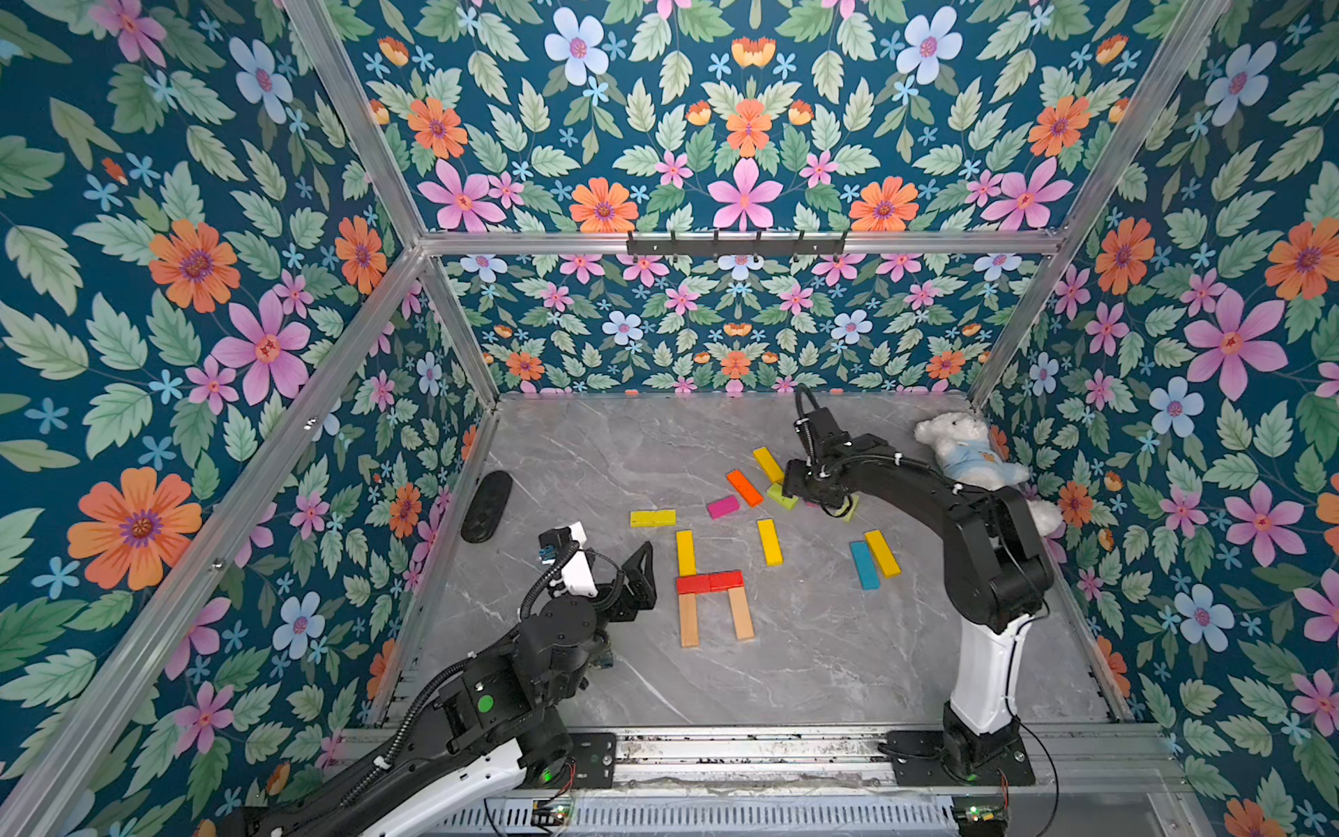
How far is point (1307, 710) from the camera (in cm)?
58.9
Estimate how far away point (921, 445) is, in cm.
109.4
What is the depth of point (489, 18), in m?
0.701
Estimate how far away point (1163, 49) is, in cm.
73.3
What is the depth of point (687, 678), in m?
0.833
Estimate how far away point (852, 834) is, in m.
0.697
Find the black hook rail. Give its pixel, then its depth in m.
(759, 246), 0.938 m
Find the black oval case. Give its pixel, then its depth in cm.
(489, 502), 100.6 cm
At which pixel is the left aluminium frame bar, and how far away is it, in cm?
(139, 653), 47.6 cm
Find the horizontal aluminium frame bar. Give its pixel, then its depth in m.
(427, 243), 0.951 m
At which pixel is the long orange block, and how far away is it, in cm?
(735, 477), 107.4 cm
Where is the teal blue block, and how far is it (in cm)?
(869, 576), 94.0 cm
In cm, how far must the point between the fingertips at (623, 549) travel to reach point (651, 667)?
25.9
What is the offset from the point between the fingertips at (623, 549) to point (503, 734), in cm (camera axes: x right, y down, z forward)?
-8.5, 14.1, -20.6
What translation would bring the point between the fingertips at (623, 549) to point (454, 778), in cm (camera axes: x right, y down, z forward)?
-17.4, 23.6, -12.8
